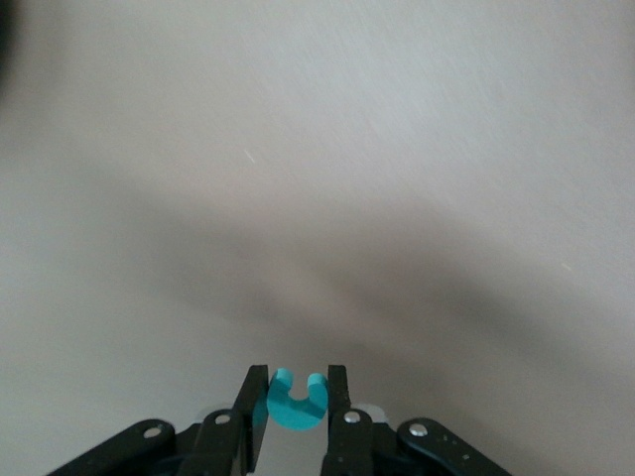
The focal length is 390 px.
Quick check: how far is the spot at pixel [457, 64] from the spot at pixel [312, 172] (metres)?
0.084 meters.

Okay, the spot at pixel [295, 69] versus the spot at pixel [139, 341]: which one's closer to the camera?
The spot at pixel [295, 69].

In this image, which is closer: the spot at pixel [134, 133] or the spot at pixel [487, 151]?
The spot at pixel [487, 151].

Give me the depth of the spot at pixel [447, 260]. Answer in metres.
0.192 meters.

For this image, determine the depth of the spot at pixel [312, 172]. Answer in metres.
0.196 meters.

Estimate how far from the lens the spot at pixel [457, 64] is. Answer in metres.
0.174 meters.

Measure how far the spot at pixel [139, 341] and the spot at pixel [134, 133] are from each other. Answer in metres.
0.125 meters.

